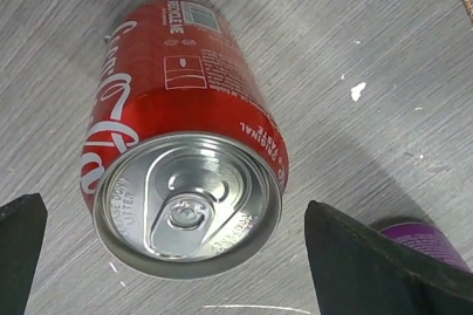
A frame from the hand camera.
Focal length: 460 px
range to the can at x=185, y=150 = 5 inches
